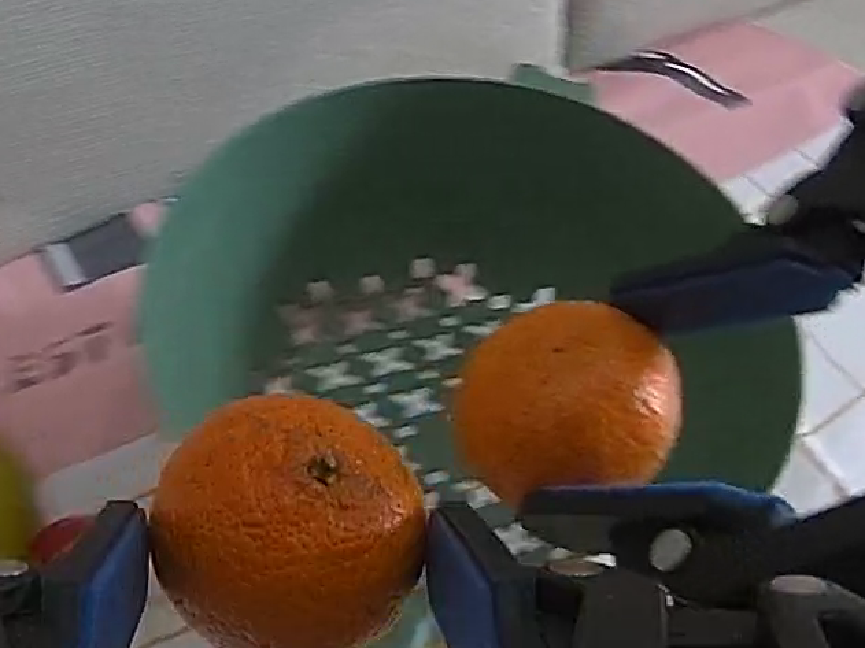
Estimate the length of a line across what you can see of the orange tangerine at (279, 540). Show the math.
Actual size ≈ 3.7 cm
Edges: (200, 634), (374, 428)
Apparent size = √((374 − 200)² + (634 − 428)²) = 270 px
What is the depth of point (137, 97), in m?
0.417
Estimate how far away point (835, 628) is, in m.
0.085
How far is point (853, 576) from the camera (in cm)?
10.0
